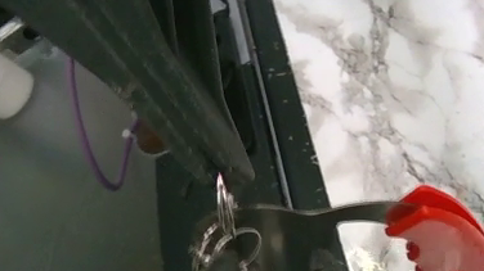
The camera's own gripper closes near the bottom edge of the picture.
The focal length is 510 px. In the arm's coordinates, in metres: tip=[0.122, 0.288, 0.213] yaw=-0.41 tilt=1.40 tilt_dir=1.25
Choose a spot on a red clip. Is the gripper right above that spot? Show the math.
Red clip: pixel (449, 247)
Going straight down, the gripper lands at: (282, 268)
Error right in the picture ≈ 0.043 m
Error up in the picture ≈ 0.016 m
Picture right, in the arm's axes = (cos(yaw), sin(yaw)) = (cos(-0.41), sin(-0.41)) = (0.917, -0.399)
Picture up, in the arm's axes = (-sin(yaw), cos(yaw)) = (0.399, 0.917)
Move = error right × picture right + error up × picture up = 0.043 × (0.917, -0.399) + 0.016 × (0.399, 0.917) = (0.046, -0.002) m
New position = tip + move = (0.122, 0.288) + (0.046, -0.002) = (0.168, 0.286) m
Distance to move = √(0.046² + (-0.002)²) = 0.046 m
Lined up (within 0.02 m)? 0.046 ≥ 0.02, so no
